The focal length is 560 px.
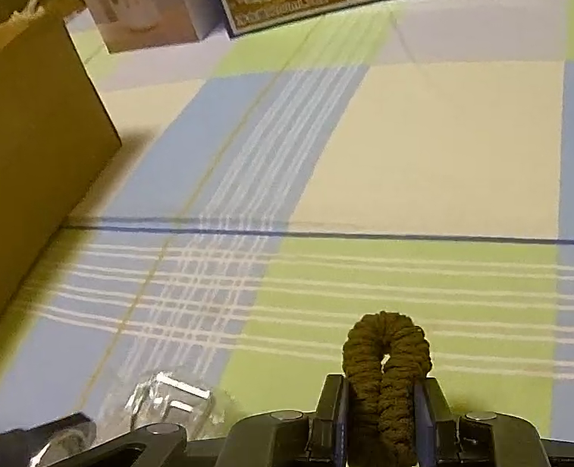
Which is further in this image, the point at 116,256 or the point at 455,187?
the point at 116,256

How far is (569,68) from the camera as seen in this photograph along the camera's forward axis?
0.349 metres

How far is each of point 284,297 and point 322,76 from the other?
0.211 meters

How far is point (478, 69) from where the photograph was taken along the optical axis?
1.238 feet

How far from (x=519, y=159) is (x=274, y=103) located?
0.631 ft

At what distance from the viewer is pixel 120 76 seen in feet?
1.825

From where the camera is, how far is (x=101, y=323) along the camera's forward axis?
0.314m

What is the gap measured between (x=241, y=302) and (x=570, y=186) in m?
0.186

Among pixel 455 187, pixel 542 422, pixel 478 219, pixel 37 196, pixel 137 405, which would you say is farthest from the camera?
pixel 37 196

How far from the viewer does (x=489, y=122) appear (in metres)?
0.332

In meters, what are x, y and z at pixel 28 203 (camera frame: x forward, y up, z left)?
(0.367, 0.022, 0.182)

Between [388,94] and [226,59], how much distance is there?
7.19 inches

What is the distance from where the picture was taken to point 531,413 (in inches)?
7.87

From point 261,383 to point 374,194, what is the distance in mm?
128

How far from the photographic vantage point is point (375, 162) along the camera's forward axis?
1.106 feet

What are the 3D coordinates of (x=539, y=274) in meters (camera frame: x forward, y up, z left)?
(0.245, -0.019, -0.117)

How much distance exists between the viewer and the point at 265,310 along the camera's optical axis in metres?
0.283

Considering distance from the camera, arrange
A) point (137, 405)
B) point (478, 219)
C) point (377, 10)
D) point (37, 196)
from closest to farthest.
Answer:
point (137, 405)
point (478, 219)
point (37, 196)
point (377, 10)

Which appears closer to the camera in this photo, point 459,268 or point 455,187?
point 459,268

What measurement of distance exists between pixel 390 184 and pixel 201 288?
12.1cm

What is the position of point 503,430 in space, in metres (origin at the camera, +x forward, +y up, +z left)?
(0.085, -0.033, -0.035)

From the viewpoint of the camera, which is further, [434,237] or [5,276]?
[5,276]

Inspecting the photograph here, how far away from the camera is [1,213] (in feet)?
1.132
